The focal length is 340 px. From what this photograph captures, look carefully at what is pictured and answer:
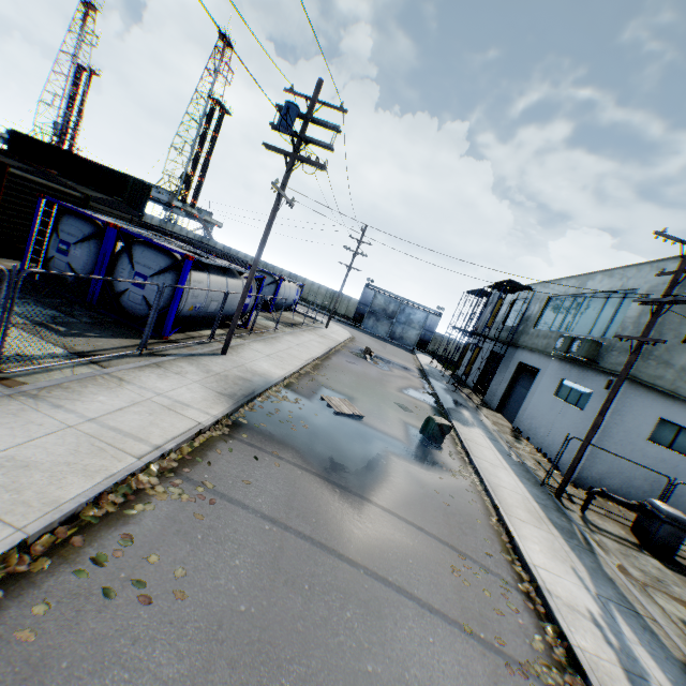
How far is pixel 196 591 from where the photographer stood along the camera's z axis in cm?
423

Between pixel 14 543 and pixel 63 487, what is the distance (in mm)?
976

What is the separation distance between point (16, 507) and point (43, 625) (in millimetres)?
1508

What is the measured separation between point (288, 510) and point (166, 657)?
9.61 feet

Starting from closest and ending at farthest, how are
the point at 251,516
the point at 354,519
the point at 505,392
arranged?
the point at 251,516 → the point at 354,519 → the point at 505,392

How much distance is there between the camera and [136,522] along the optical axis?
4820mm

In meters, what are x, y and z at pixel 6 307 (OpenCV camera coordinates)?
(-5.74, -0.61, 5.86)

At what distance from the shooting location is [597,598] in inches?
280

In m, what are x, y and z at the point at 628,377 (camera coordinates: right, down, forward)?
(11.17, 1.36, 13.41)

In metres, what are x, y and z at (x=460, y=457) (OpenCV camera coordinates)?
(4.39, 4.27, 12.84)

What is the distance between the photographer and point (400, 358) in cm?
3391

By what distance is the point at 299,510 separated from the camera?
641 centimetres

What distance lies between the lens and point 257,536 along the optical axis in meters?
5.43

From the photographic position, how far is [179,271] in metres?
11.7

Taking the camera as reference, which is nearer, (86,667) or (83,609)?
(86,667)

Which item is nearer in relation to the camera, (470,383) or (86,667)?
(86,667)

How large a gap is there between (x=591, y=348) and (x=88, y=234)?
2069 cm

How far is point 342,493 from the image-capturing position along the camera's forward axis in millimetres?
7500

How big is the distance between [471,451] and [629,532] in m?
5.51

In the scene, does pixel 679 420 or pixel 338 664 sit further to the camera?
pixel 679 420

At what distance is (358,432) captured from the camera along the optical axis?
1123 cm

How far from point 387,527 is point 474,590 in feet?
5.92

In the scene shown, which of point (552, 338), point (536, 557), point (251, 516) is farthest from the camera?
point (552, 338)
